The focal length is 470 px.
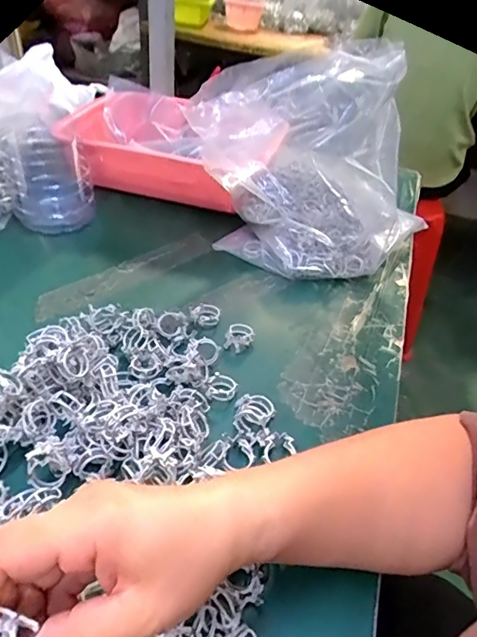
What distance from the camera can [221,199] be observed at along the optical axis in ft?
2.01

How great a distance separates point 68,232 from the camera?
0.60 meters

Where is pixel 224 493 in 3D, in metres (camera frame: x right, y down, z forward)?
(-0.007, 0.087, 0.234)

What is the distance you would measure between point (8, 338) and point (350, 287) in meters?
0.39

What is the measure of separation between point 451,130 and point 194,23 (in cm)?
98.1

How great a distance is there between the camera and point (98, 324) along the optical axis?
44.3cm

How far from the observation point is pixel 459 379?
150.9 cm

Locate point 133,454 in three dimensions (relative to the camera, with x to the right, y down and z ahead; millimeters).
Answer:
(-74, 97, 334)

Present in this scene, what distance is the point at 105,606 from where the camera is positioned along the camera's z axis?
0.643 ft

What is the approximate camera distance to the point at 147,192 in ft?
2.15

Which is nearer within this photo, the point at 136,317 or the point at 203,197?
the point at 136,317

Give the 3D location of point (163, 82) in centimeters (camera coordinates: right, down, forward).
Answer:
(-11.6, -36.4, 72.8)

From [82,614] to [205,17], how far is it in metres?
1.67

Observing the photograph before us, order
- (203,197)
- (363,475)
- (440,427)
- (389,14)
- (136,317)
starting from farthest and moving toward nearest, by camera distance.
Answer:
(389,14), (203,197), (136,317), (440,427), (363,475)

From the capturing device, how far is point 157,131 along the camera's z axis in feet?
2.29

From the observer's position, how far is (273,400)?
40.6 centimetres

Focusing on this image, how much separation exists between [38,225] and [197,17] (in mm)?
1241

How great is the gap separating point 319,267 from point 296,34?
1.24 m

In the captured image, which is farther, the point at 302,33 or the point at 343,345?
the point at 302,33

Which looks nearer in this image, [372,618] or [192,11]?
[372,618]

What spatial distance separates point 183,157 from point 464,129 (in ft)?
2.11

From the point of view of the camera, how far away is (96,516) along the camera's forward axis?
194mm

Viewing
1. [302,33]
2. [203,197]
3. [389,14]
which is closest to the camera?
[203,197]
